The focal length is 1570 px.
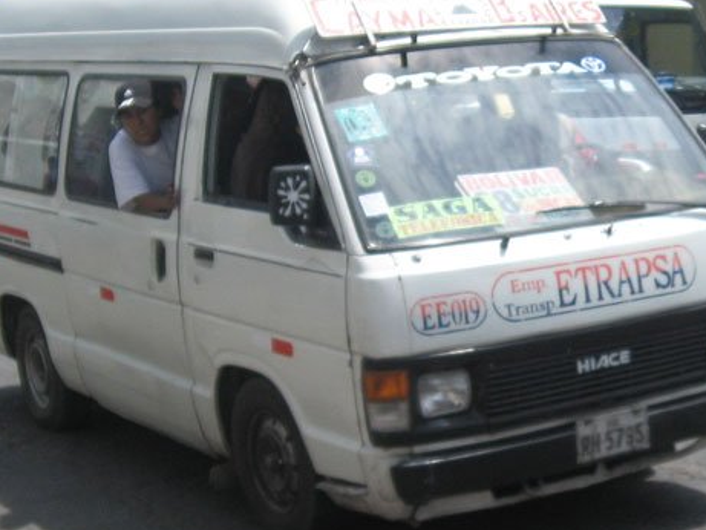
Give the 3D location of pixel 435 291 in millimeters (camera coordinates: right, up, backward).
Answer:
(285, -93, -5444)

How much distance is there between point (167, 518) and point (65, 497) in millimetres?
675

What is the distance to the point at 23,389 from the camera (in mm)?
8589

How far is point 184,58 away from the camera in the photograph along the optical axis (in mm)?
6636

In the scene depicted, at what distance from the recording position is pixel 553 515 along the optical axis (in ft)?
21.1

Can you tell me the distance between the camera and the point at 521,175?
5.96 metres

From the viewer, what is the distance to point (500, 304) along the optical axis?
556 cm

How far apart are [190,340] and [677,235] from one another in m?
2.03

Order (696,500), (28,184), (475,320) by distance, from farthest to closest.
(28,184) > (696,500) > (475,320)

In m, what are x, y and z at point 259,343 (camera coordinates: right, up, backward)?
(-0.36, -0.30, -6.07)

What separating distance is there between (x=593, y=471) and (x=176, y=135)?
227cm

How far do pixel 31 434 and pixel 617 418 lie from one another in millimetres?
3784

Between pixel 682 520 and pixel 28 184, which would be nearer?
pixel 682 520

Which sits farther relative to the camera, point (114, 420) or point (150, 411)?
point (114, 420)

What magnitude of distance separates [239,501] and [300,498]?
921 millimetres

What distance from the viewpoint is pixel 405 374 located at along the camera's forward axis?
5423 millimetres

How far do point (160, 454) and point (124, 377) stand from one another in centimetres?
83

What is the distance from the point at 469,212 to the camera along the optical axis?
5.76 metres

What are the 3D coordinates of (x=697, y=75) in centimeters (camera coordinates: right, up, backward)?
(325, 179, -1502)

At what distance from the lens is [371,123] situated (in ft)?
19.4

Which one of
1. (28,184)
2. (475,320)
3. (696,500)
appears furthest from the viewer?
(28,184)

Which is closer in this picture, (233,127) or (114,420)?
(233,127)

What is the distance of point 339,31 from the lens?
233 inches
